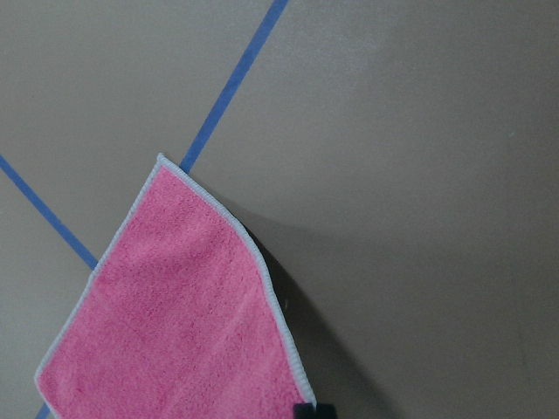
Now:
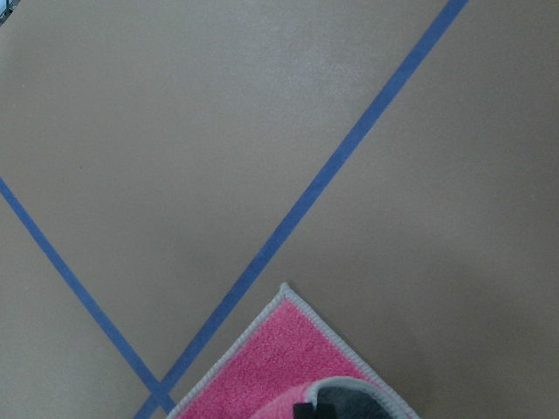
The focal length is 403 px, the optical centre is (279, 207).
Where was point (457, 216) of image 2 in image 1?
[355, 97]
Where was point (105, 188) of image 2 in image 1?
[53, 114]
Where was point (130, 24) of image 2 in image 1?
out of view
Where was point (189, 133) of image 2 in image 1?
[120, 49]
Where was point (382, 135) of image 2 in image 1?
[288, 28]
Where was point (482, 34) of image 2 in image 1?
out of view
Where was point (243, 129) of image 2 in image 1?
[166, 39]
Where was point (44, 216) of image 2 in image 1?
[6, 147]
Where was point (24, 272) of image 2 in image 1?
out of view
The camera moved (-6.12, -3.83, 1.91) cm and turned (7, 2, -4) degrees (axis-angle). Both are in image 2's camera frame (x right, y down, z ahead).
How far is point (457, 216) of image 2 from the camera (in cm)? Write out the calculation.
Same point in image 1: (355, 97)
Lens distortion: small
With the camera's turn undone = (355, 97) rotated by (-7, -2, 4) degrees = (344, 154)
Disparity in x = 344 - 457 = -113 px
Pixels from centre = 344 - 279 = 65 px
Depth = (focal length * move right - pixels from centre * move ahead) / disparity = (403 * (-6.12) - 65 * 1.91) / (-113) = (-2466.36 - 124.15) / (-113) = -2590.51 / (-113) = 22.9 cm
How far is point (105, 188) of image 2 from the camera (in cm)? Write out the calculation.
Same point in image 1: (53, 114)
Lens distortion: small
With the camera's turn undone = (53, 114) rotated by (-7, -2, 4) degrees = (45, 147)
Disparity in x = 45 - 105 = -60 px
Pixels from centre = 45 - 279 = -234 px
Depth = (focal length * move right - pixels from centre * move ahead) / disparity = (403 * (-6.12) - (-234) * 1.91) / (-60) = (-2466.36 - (-446.94)) / (-60) = -2019.42 / (-60) = 33.7 cm
